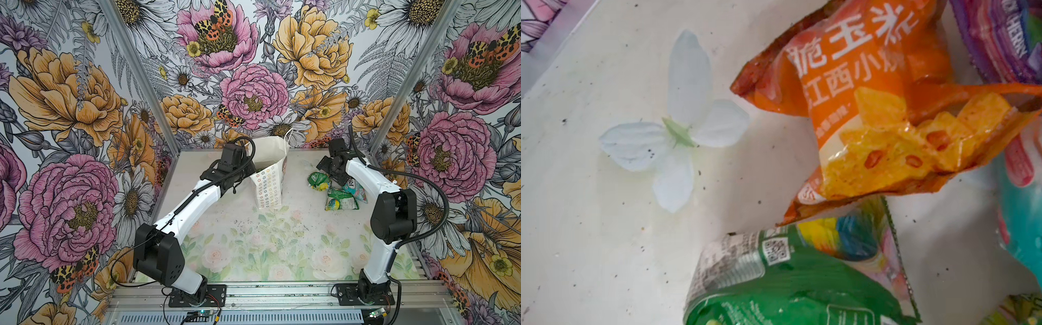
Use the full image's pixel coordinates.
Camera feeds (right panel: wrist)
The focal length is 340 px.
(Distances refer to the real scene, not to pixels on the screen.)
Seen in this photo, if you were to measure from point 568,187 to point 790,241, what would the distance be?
0.214m

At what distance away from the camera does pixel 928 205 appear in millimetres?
193

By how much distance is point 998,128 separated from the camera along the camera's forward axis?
13.2 centimetres

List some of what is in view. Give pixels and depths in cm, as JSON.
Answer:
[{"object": "orange packet", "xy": [870, 94], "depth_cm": 13.4}]

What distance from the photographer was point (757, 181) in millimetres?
233

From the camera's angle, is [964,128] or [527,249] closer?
[964,128]

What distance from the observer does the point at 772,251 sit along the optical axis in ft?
0.498

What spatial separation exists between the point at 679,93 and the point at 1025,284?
0.248 meters

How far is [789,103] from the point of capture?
0.183m

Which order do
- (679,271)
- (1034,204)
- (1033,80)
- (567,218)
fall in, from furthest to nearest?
(567,218), (679,271), (1033,80), (1034,204)

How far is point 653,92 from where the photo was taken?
0.270 meters

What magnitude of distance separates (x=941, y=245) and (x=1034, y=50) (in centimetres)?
10.0

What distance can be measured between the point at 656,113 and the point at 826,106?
6.49 inches

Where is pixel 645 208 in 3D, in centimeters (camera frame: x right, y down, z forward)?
(-9.7, 3.4, 26.2)

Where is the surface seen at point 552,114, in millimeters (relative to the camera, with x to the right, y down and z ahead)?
(-175, -31, 301)

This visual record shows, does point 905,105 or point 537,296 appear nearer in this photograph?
point 905,105

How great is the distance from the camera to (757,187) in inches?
9.15

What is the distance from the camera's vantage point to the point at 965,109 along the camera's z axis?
0.138 meters
